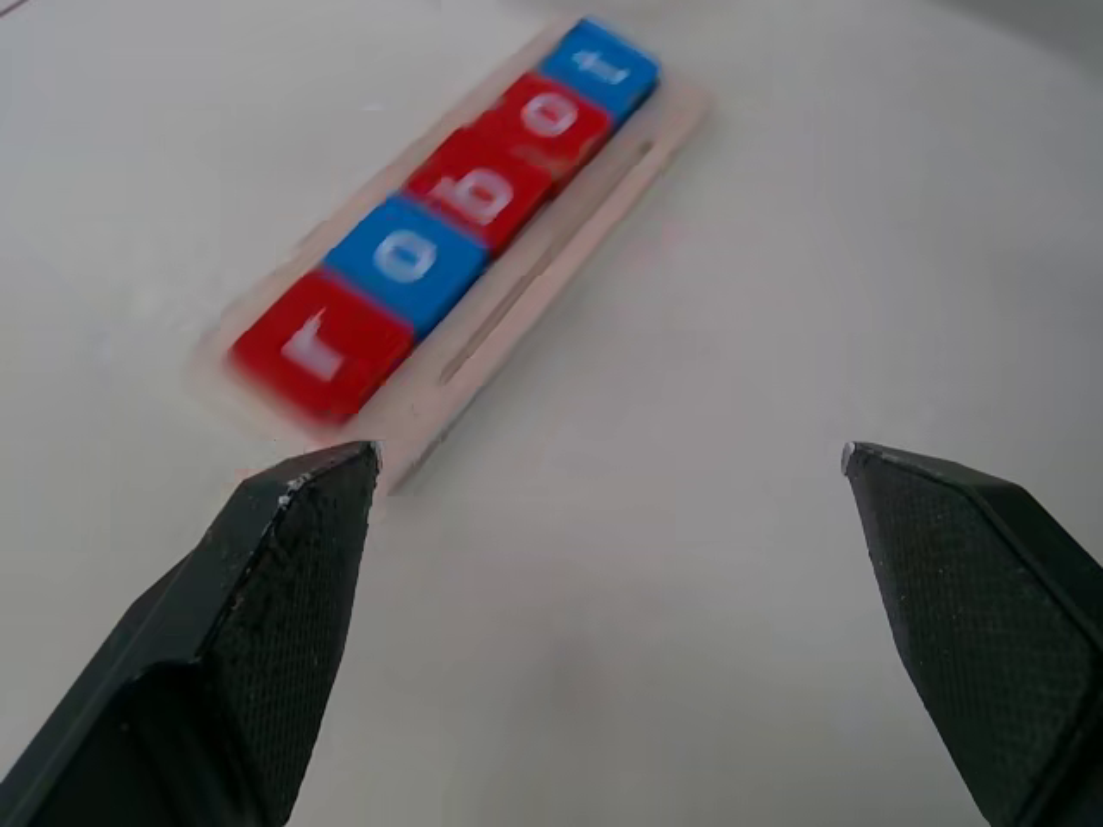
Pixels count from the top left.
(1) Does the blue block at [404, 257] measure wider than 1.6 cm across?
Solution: yes
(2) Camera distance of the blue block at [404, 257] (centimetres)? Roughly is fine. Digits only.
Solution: 17
